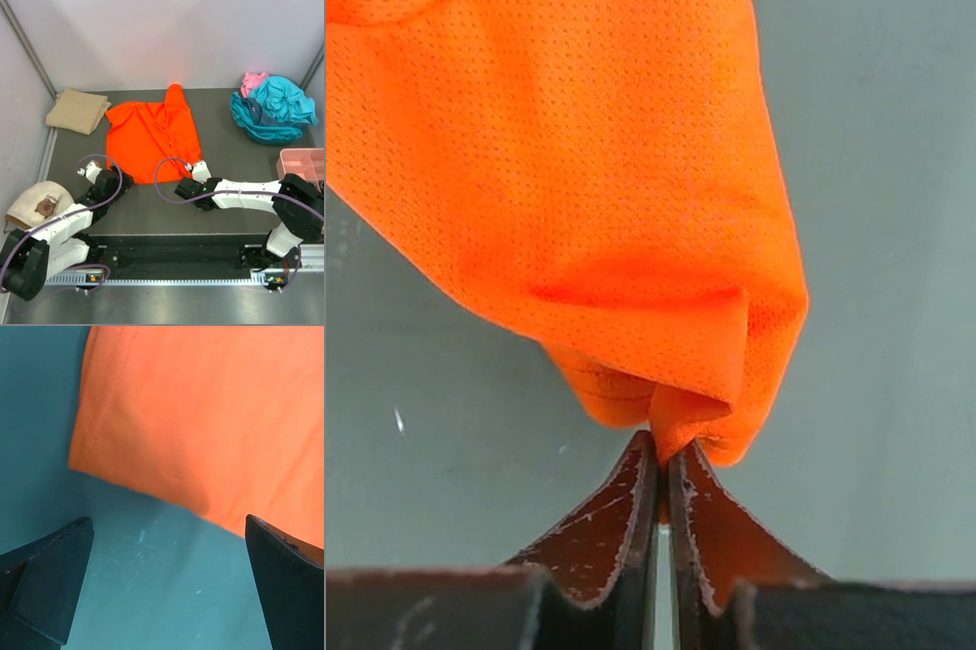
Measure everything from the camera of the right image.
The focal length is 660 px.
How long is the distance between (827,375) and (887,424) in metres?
0.03

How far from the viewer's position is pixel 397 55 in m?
0.11

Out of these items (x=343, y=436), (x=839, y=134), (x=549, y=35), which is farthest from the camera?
(x=839, y=134)

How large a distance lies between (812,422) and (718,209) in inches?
3.19

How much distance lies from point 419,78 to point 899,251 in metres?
0.13

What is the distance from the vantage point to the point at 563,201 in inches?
4.96

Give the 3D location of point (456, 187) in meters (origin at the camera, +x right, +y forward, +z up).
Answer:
(-0.035, 0.121, 0.025)

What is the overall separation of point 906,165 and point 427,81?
123 millimetres

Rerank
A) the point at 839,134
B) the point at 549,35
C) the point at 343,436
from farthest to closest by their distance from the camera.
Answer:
1. the point at 839,134
2. the point at 343,436
3. the point at 549,35

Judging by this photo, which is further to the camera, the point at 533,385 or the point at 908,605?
the point at 533,385

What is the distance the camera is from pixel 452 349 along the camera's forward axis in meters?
0.15

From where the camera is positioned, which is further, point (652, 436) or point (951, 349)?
point (951, 349)

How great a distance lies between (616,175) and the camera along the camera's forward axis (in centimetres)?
12.7

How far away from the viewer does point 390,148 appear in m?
0.12

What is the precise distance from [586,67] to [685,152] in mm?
24

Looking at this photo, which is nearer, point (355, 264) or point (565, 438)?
point (355, 264)

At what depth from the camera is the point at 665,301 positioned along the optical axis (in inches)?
5.21

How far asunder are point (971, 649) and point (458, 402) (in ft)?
0.43

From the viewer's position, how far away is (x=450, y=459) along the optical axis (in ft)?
0.50

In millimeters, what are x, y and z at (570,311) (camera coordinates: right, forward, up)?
(-15, 128, 2)

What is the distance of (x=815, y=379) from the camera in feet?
0.60

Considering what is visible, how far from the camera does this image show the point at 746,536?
0.09 m

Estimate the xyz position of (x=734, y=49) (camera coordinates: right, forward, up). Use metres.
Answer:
(0.016, 0.125, 0.052)
